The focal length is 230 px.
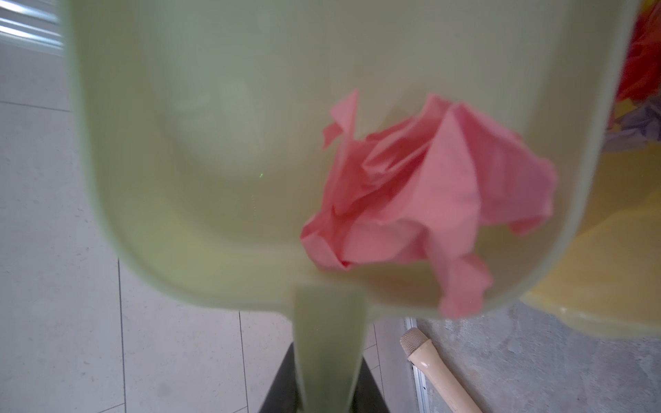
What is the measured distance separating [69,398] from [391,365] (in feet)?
1.52

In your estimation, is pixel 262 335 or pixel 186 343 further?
pixel 262 335

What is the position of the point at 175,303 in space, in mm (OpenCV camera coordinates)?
(-187, 101, 298)

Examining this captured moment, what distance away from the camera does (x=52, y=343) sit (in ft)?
0.78

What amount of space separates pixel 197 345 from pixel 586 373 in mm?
459

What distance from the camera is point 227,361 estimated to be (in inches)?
12.33

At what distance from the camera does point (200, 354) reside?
11.85 inches

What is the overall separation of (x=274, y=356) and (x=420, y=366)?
236mm

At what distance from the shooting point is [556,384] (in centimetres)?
27.5

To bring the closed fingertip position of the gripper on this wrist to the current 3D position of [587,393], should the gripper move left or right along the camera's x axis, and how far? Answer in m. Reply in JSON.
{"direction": "right", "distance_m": 0.300}

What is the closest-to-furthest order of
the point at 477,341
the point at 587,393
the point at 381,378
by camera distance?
the point at 587,393, the point at 477,341, the point at 381,378

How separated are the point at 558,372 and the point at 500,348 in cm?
5.7

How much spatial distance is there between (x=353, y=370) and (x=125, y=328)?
322mm

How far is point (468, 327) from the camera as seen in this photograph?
0.35 m

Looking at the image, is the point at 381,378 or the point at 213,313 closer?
the point at 213,313

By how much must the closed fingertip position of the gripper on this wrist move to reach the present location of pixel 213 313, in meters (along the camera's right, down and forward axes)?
(-0.144, 0.069, 0.221)

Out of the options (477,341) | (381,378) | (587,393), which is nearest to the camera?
(587,393)

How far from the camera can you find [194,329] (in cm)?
30.3

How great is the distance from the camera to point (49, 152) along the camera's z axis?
0.26 meters

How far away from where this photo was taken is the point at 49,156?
25.8 centimetres

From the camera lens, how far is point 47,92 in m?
0.27

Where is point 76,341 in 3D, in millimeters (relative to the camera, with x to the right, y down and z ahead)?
(-263, 122, 248)

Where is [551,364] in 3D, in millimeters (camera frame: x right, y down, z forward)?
(281, 163, 278)

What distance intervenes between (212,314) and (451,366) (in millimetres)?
382

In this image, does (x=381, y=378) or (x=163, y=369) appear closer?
(x=163, y=369)

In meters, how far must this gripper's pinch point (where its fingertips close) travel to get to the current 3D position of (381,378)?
0.42
